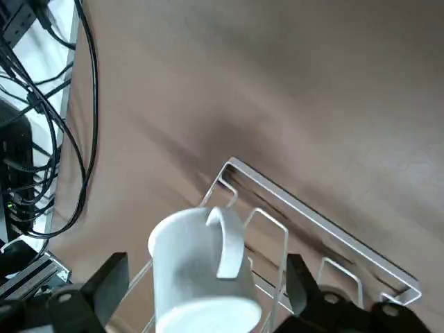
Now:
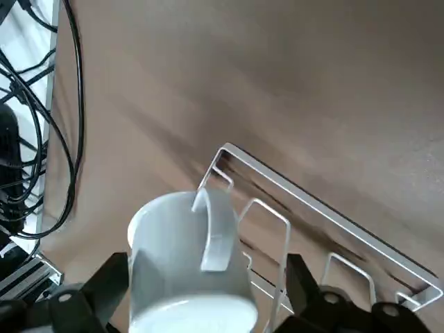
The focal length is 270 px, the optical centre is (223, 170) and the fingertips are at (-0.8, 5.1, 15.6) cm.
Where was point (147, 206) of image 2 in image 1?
[165, 221]
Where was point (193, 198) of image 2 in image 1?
[207, 214]
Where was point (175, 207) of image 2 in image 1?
[191, 223]
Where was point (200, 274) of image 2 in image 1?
[216, 283]
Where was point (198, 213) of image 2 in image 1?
[211, 227]
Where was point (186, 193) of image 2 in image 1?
[200, 209]
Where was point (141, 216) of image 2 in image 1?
[160, 229]
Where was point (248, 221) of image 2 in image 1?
[250, 227]
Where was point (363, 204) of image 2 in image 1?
[354, 215]
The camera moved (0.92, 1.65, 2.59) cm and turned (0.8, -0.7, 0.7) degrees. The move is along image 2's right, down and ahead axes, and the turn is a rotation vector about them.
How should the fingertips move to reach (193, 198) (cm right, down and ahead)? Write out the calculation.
Match in image 1: (207, 214)
Lens distortion: small
With the camera's turn undone = (207, 214) rotated by (-0.8, 0.7, -0.7) degrees = (211, 218)
Shift in y = 218 - 198 = 20 px
Pixels from centre = 218 - 170 = 48 px
Depth = (focal length × move down - pixels from centre × move ahead) / shift = (270 × 1.65 - 48 × 2.59) / 20 = (445.5 - 124.32) / 20 = 321.18 / 20 = 16.1 cm
Right of the camera = (x - centre x) × depth / focal length = (193 - 223) × 16.1 / 270 = -1.8 cm
Down from the camera = (y - centre y) × depth / focal length = (198 - 170) × 16.1 / 270 = 1.7 cm
Offset = (right, down, depth) - fingertips = (-1.8, 1.7, 16.1) - (-0.8, 5.1, 15.6) = (-1.0, -3.4, 0.5) cm
Between the fingers? no
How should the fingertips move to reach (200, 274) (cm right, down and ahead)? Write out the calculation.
Match in image 1: (216, 283)
Lens distortion: small
With the camera's turn undone = (216, 283) rotated by (-0.8, 0.7, -0.7) degrees = (221, 287)
Shift in x = 221 - 200 = 21 px
Pixels from centre = 221 - 223 = -2 px
Depth = (focal length × move right - pixels from centre × move ahead) / shift = (270 × 0.92 - (-2) × 2.59) / 21 = (248.4 - (-5.18)) / 21 = 253.58 / 21 = 12.1 cm
Right of the camera = (x - centre x) × depth / focal length = (200 - 223) × 12.1 / 270 = -1.0 cm
Down from the camera = (y - centre y) × depth / focal length = (274 - 170) × 12.1 / 270 = 4.7 cm
Offset = (right, down, depth) - fingertips = (-1.0, 4.7, 12.1) - (-0.8, 5.1, 15.6) = (-0.2, -0.4, -3.5) cm
Between the fingers? maybe
